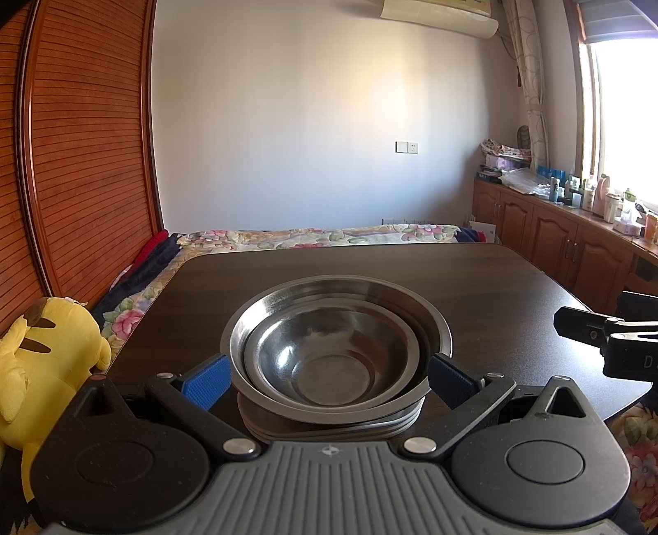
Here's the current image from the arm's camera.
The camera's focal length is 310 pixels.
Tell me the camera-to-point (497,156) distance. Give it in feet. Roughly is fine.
In this image, the depth of point (497,156) is roughly 6 feet.
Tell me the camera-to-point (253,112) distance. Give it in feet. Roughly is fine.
In this image, the depth of point (253,112) is roughly 6 feet.
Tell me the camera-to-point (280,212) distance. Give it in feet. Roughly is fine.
In this image, the depth of point (280,212) is roughly 7 feet.
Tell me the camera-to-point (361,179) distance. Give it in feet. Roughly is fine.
In this image, the depth of point (361,179) is roughly 7 feet.
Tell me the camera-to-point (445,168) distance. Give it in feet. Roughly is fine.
In this image, the depth of point (445,168) is roughly 7 feet.
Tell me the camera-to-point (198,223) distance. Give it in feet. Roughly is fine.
In this image, the depth of point (198,223) is roughly 7 feet.
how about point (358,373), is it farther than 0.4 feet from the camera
yes
